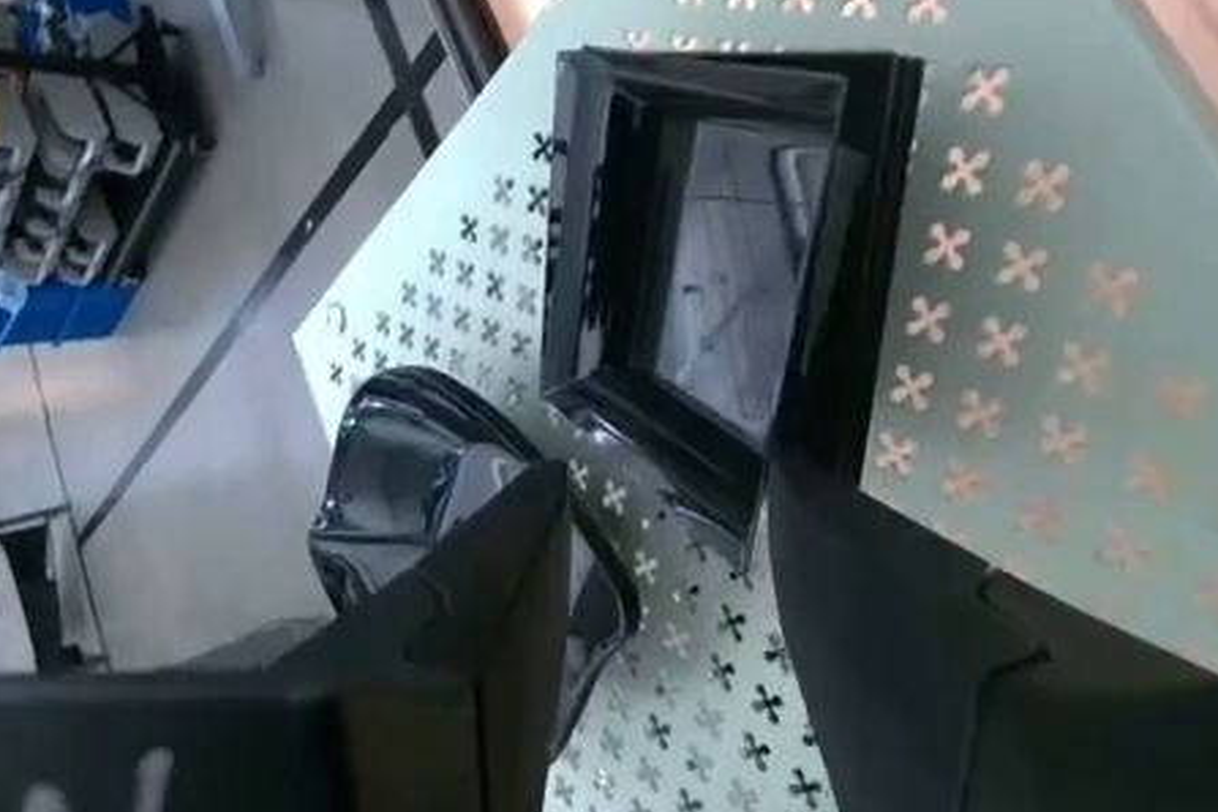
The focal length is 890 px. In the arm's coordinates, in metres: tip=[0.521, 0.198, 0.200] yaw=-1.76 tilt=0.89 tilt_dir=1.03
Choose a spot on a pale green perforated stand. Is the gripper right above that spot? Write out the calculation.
Pale green perforated stand: pixel (1025, 399)
Going straight down, the gripper lands at: (890, 455)
Error right in the image ≈ 0.021 m
Error up in the image ≈ 0.011 m
Image right, in the arm's axes = (cos(yaw), sin(yaw)) = (cos(-1.76), sin(-1.76)) = (-0.188, -0.982)
Image up, in the arm's axes = (-sin(yaw), cos(yaw)) = (0.982, -0.188)
Move = error right × image right + error up × image up = 0.021 × (-0.188, -0.982) + 0.011 × (0.982, -0.188) = (0.007, -0.023) m
Target = tip + move = (0.521, 0.198) + (0.007, -0.023) = (0.528, 0.175) m
Distance to move = √(0.007² + (-0.023)²) = 0.024 m
Lined up (within 0.02 m)? 0.024 ≥ 0.02, so no
